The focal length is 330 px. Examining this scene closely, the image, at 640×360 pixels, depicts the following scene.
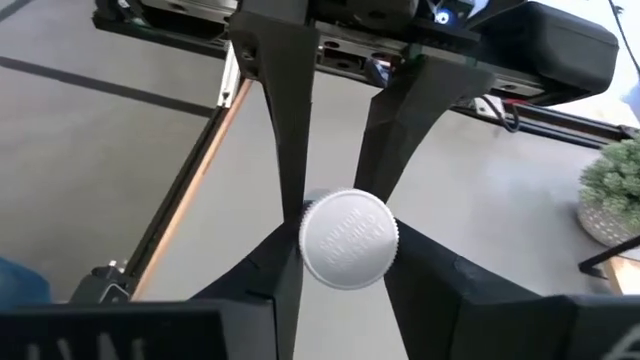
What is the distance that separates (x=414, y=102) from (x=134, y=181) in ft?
4.594

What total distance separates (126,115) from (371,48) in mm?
1613

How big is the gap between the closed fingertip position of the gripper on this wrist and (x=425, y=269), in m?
0.037

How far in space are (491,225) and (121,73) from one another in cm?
177.1

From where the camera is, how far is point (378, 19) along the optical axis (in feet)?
0.393

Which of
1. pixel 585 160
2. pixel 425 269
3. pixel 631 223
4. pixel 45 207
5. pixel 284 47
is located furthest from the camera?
pixel 45 207

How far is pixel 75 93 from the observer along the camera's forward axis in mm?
1484

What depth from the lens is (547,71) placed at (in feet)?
0.383

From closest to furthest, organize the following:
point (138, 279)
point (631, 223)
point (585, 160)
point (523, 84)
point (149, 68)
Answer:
point (523, 84) → point (138, 279) → point (631, 223) → point (585, 160) → point (149, 68)

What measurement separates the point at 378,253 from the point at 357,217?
0.036 ft

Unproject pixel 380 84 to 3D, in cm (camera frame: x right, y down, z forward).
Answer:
(11.2, -16.8, 56.4)

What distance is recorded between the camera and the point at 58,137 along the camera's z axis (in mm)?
1347

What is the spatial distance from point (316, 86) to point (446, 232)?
0.311m

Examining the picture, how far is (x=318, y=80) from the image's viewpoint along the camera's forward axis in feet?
1.841

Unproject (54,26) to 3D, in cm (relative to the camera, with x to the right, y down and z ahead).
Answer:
(-139.9, -82.6, 171.4)

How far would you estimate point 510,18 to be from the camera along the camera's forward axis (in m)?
0.124

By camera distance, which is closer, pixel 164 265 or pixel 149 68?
pixel 164 265

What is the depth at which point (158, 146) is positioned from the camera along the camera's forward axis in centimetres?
139.5

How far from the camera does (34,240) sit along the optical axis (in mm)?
1111

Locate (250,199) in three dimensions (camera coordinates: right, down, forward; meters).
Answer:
(-0.083, 0.023, 0.410)

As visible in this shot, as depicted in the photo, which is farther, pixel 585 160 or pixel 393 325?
pixel 585 160

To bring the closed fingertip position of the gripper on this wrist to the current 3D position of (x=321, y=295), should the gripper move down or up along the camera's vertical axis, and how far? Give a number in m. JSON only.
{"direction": "down", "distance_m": 0.108}

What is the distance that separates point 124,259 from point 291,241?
340 millimetres

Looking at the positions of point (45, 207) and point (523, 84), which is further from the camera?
point (45, 207)

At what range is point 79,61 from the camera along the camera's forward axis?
1596mm

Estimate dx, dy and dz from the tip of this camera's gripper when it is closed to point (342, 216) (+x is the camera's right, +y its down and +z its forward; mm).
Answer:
(-4, -9, -25)

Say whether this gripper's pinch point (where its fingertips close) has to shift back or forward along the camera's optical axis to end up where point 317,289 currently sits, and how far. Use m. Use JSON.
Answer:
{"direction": "forward", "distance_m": 0.250}
